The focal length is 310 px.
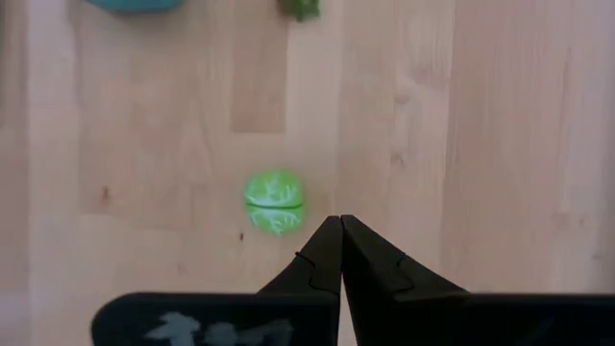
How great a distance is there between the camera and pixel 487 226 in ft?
0.894

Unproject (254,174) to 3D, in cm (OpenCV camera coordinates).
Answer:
(-4.9, 0.0, 27.8)

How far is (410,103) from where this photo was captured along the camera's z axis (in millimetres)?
270

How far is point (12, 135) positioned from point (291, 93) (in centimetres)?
26.0

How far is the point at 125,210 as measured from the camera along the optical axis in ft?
0.932

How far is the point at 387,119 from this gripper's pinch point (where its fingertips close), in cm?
18.5

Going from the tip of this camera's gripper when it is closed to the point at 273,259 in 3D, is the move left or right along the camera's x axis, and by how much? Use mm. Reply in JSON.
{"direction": "left", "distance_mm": 43}

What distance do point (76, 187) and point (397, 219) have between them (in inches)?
11.58

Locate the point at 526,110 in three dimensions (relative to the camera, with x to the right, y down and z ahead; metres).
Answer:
(0.187, -0.056, 0.266)

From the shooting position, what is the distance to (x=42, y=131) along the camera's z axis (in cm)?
28.3

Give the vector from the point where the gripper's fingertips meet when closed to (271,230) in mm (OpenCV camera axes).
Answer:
(-40, 25, 136)

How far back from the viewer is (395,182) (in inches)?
10.78

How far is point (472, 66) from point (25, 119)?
0.403 meters

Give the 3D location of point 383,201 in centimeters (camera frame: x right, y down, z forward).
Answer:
(6.6, 2.3, 27.5)

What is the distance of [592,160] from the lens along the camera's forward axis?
266 mm

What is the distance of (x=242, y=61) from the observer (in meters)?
0.273

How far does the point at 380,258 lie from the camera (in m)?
0.071

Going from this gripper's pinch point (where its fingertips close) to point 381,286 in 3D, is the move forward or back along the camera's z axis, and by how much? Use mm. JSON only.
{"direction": "back", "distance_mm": 48}

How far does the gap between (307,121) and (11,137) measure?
0.274 metres

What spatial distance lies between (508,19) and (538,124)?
0.305 feet

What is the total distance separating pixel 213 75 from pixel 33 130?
17.5 centimetres

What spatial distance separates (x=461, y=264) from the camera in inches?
10.82
